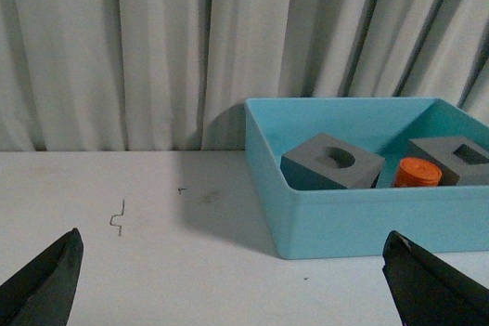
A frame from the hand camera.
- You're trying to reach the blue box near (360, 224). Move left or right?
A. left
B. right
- B
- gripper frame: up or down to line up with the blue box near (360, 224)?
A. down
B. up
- A
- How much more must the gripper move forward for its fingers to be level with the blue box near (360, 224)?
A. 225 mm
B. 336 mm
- A
